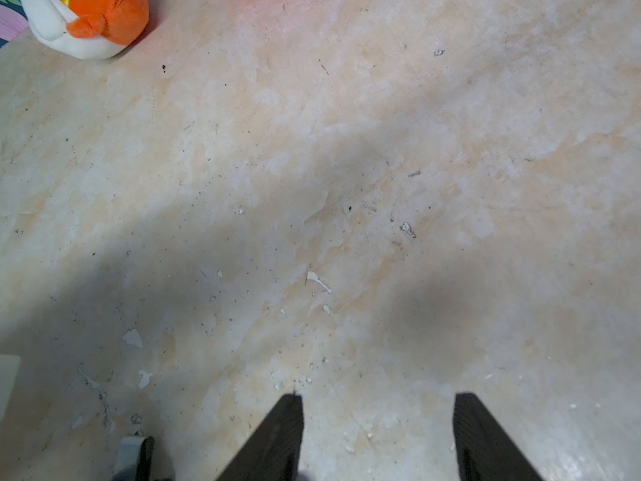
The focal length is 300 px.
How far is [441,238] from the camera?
0.17m

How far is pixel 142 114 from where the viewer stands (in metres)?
0.30

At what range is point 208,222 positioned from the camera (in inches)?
9.37

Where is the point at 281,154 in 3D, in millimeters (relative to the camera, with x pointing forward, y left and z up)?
(228, 26, 59)

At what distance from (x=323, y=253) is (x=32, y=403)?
0.816 ft

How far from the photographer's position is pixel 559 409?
130 mm

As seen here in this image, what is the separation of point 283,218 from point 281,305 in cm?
5.6

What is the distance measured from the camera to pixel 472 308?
155 mm

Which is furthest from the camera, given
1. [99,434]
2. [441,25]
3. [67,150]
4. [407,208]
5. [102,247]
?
[67,150]

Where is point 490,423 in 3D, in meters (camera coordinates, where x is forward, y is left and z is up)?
(0.073, -0.045, -0.045)

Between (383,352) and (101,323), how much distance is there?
217 millimetres

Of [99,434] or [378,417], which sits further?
[99,434]

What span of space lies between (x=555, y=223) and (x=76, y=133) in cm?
40.7

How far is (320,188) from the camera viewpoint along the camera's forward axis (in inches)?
8.22

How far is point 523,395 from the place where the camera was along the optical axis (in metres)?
0.14

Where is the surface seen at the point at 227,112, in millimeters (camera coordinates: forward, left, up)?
(258, 73, 97)

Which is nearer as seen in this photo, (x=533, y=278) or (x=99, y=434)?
(x=533, y=278)

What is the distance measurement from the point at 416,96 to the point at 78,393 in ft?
1.02

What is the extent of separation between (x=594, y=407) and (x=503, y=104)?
6.34 inches

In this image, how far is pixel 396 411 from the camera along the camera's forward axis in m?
0.16

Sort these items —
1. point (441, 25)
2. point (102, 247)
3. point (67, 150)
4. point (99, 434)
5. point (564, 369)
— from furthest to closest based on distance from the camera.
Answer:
1. point (67, 150)
2. point (102, 247)
3. point (99, 434)
4. point (441, 25)
5. point (564, 369)

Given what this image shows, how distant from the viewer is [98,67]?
34.0cm

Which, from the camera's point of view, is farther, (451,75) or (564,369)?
(451,75)
